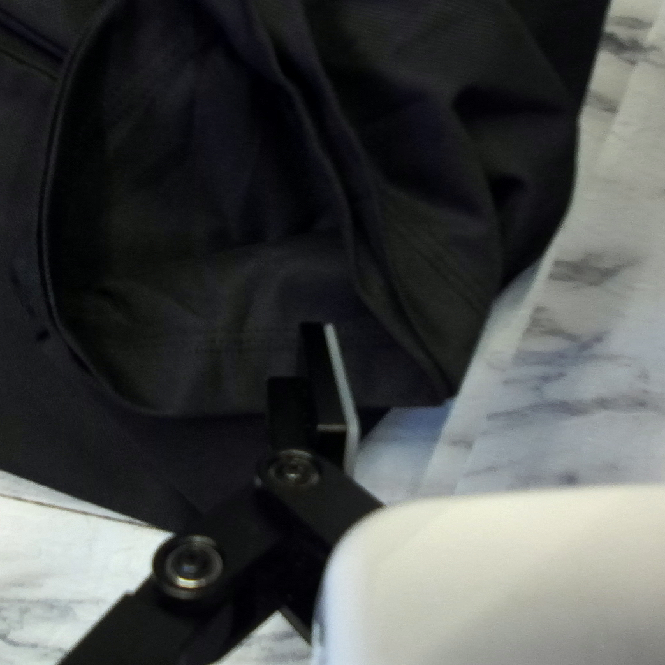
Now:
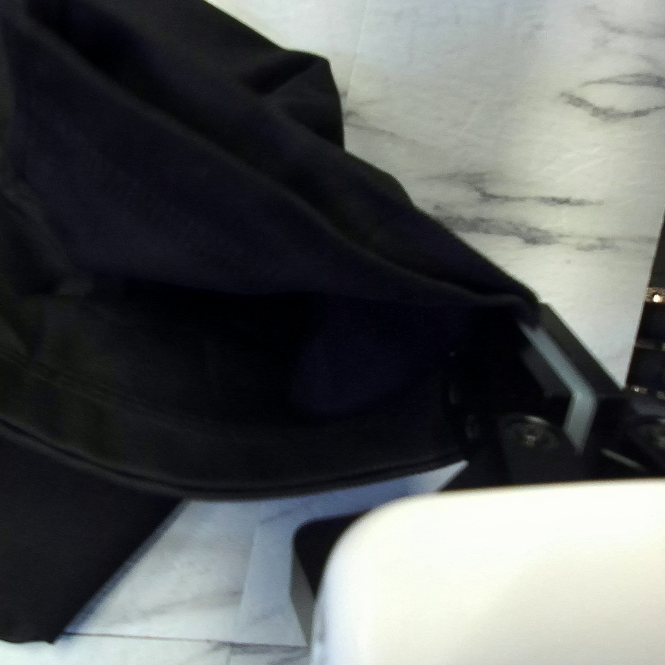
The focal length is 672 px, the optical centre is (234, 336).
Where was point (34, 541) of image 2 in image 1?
[251, 462]
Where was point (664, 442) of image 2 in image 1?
on the gripper
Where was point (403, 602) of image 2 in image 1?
on the gripper
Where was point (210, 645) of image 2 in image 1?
hidden
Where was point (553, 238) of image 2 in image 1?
out of view
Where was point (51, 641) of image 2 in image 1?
hidden
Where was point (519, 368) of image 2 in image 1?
on the gripper
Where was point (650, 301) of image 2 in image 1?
out of view
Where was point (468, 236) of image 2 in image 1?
out of view
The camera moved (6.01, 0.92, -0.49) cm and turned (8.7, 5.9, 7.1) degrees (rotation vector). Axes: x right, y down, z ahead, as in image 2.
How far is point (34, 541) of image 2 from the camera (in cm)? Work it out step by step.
In image 1: (251, 462)
Lens distortion: small
Corrected for the turn = (251, 462) rotated by (-8.7, -5.9, -7.1) degrees = (204, 573)
Shift in x = 204 − 34 = 170 px
Pixels from centre = 204 − 234 = -30 px
Depth = (focal length × move right − pixels from centre × move ahead) / shift = (672 × 6.01 − (-30) × (-0.49)) / 170 = (4038.72 − 14.7) / 170 = 4024.02 / 170 = 23.7 cm
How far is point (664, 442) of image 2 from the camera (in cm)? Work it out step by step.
In image 1: it moves with the camera, so can't triangulate
Depth ≈ 11.0 cm
